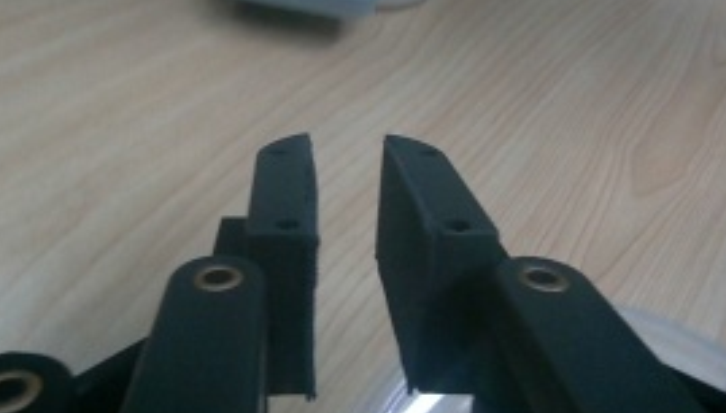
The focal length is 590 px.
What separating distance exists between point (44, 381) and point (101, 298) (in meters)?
0.116

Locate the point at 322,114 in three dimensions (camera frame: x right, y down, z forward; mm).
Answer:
(-16, -36, 228)

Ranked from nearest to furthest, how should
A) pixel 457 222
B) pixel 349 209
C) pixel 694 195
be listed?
pixel 457 222
pixel 349 209
pixel 694 195

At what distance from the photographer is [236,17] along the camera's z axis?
0.796 ft

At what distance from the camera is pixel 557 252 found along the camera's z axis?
0.226 meters

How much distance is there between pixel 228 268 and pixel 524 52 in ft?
0.816

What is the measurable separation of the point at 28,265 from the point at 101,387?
0.119 m

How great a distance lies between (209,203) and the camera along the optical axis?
19.1 cm

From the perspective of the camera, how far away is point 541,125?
262 mm

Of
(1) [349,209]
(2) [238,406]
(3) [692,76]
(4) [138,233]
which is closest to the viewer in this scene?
(2) [238,406]

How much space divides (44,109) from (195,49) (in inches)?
2.51

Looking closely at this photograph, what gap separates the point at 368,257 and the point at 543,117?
0.382 feet

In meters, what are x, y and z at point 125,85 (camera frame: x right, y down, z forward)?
(-0.088, -0.045, 0.206)

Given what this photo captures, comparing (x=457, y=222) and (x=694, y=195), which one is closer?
(x=457, y=222)

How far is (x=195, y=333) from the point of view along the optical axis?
6.2 centimetres

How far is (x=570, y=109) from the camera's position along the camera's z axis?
0.900 ft

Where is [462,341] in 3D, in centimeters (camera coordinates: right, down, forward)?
(1.3, 1.9, 8.5)

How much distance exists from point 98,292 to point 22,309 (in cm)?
2.1

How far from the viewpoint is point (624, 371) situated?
6.0 centimetres

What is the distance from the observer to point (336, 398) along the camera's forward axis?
17.1 cm

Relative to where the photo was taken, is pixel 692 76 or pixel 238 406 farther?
pixel 692 76

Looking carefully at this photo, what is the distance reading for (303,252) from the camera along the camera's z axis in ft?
0.258

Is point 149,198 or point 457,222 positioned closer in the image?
point 457,222
